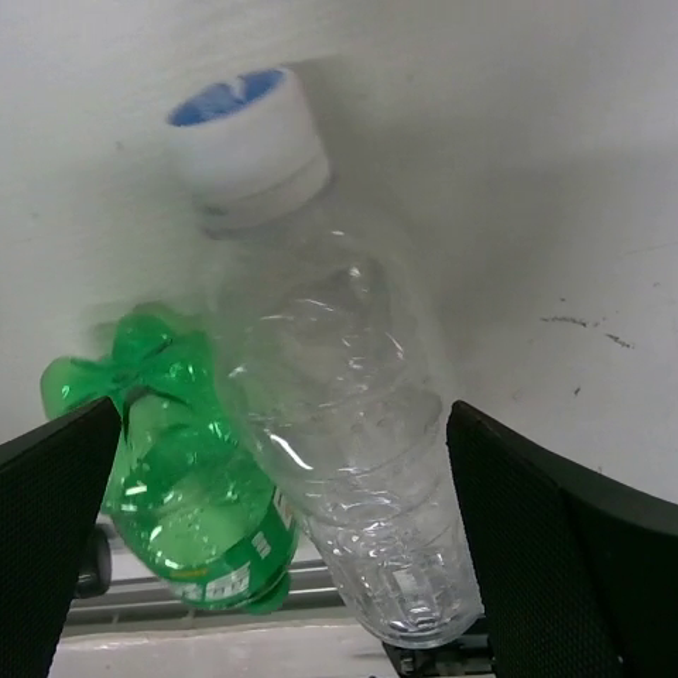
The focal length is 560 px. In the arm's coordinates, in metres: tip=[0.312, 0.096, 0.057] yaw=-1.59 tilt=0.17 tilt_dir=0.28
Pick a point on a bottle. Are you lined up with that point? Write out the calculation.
Bottle: pixel (331, 360)
Spot straight below the gripper: (289, 347)
Offset right in the picture ≈ 0.013 m
Offset up in the picture ≈ -0.004 m
Picture right, in the arm's axes = (cos(yaw), sin(yaw)) = (cos(-1.59), sin(-1.59)) = (-0.019, -1.000)
Picture up, in the arm's axes = (-sin(yaw), cos(yaw)) = (1.000, -0.019)
Move = offset right × picture right + offset up × picture up = 0.013 × (-0.019, -1.000) + (-0.004) × (1.000, -0.019) = (-0.004, -0.013) m
Goal = tip + move = (0.312, 0.096) + (-0.004, -0.013) = (0.308, 0.083) m
Distance to move = √((-0.004)² + (-0.013)²) = 0.014 m
Lined up (within 0.02 m)? 0.014 < 0.02, so yes
